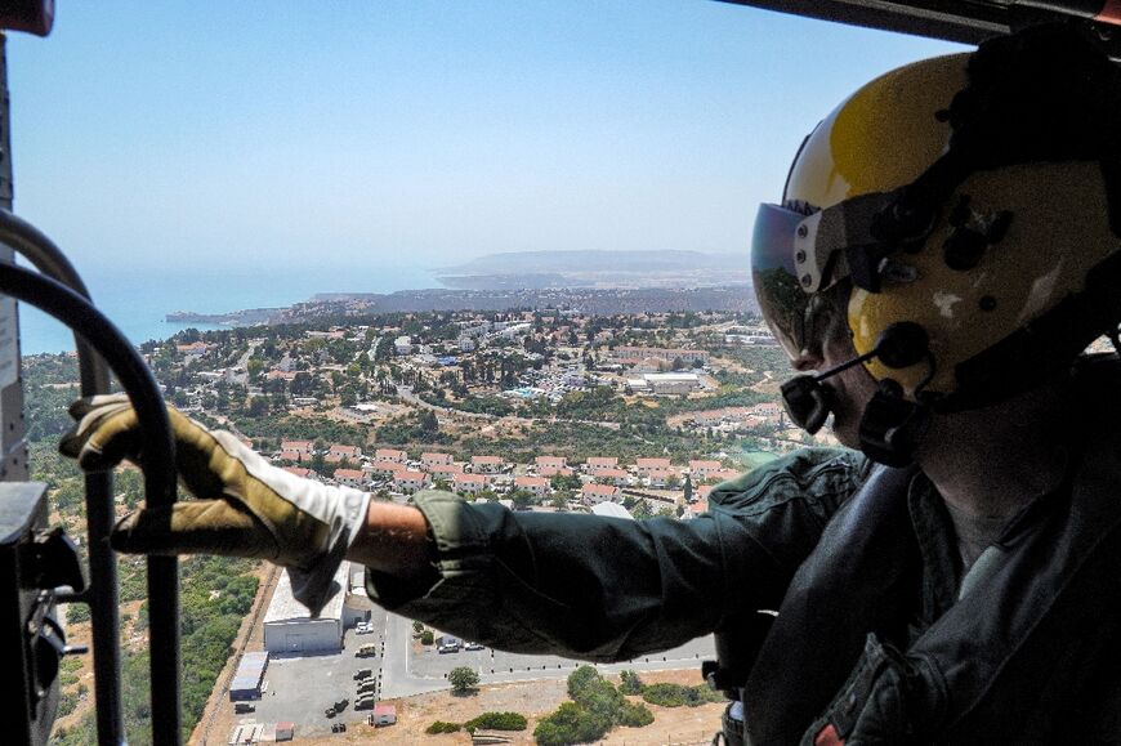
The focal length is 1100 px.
Is the tan leather glove at [224, 500] farther from the camera than the flight suit sleeve at [621, 564], or is it the other way around?
flight suit sleeve
